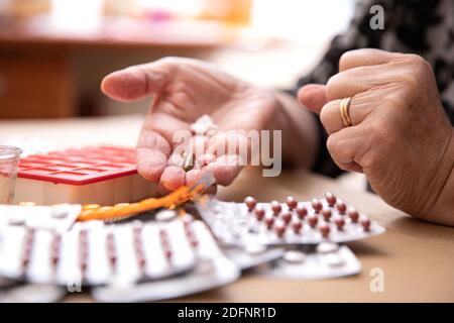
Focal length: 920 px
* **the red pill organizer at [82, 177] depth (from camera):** 0.564 m
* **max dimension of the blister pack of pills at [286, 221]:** 0.100 m
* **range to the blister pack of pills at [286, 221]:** 0.504 m
